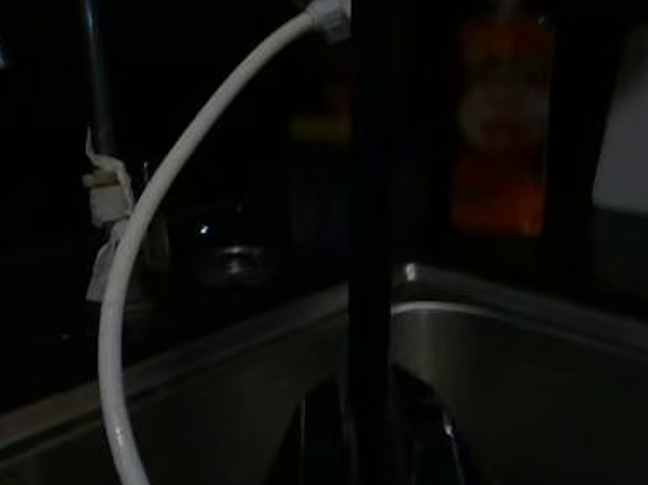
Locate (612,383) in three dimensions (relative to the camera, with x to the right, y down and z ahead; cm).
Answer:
(21.2, 10.4, 51.8)

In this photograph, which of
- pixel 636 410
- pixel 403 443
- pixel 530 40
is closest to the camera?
pixel 403 443

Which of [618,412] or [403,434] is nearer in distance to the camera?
[403,434]

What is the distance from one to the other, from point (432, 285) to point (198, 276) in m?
0.21

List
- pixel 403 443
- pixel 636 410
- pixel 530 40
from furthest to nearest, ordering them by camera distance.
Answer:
pixel 530 40 > pixel 636 410 > pixel 403 443

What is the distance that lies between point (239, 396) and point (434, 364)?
18.5 centimetres

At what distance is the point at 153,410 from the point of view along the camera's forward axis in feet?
1.53

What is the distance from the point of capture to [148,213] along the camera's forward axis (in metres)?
0.38

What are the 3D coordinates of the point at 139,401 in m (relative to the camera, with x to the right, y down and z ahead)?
(-0.122, 0.105, 0.460)

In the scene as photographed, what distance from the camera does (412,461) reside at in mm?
81

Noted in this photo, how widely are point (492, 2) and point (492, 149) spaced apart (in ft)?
0.42

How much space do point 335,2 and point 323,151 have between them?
20.6 cm

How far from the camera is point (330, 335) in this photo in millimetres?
561

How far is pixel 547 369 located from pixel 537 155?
206mm

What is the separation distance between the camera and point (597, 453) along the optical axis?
53.3 centimetres

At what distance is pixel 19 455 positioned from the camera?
0.41 meters

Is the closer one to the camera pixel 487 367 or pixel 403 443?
pixel 403 443

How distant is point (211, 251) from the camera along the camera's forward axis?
1.970 feet

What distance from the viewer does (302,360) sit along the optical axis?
21.49 inches

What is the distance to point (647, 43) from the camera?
2.413 feet

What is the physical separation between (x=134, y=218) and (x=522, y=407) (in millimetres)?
360

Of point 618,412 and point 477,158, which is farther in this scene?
point 477,158

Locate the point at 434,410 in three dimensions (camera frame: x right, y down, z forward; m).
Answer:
(0.014, 0.021, 0.090)
